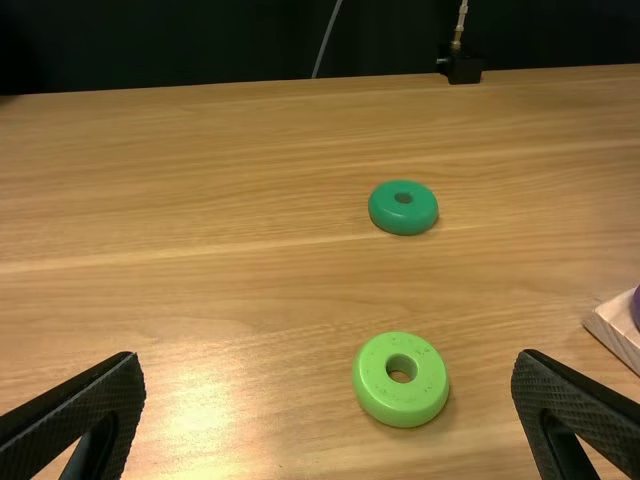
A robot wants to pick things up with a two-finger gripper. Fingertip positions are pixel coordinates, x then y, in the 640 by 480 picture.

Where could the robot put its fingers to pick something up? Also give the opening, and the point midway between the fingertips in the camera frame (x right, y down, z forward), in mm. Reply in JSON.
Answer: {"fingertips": [[355, 205], [449, 219]], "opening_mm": 79, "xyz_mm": [66, -22, 333]}

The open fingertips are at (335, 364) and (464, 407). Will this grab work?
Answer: Yes

